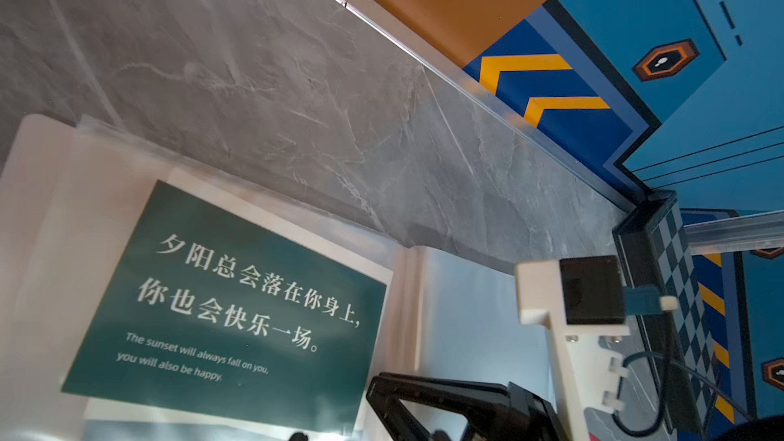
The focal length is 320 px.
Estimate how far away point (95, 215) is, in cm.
15.5
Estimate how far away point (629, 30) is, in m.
0.286
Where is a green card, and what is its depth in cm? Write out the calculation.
Position in the image: (235, 324)
Opposite edges: (108, 284), (361, 397)
Apparent span = √((361 - 108)² + (397 - 284)²) = 277 px
Actual span ≈ 14.0 cm
Distance = focal length × actual span / apparent span = 320 × 14.0 / 277 = 16.2 cm
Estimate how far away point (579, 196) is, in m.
0.421
